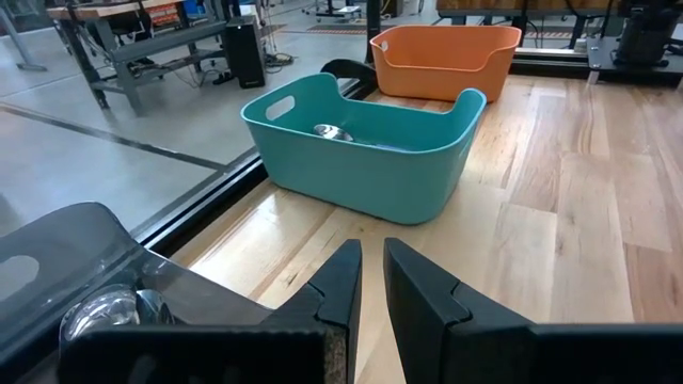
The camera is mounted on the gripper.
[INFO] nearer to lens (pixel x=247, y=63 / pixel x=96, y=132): pixel x=96, y=132
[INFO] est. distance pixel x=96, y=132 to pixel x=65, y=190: 0.9 m
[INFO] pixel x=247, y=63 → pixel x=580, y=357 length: 3.7 m
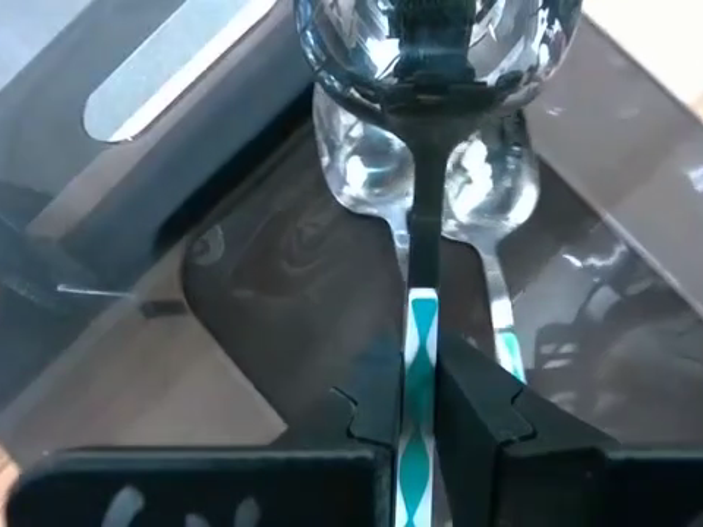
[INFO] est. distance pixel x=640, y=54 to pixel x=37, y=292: 0.2 m
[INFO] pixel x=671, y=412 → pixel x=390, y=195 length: 0.1 m
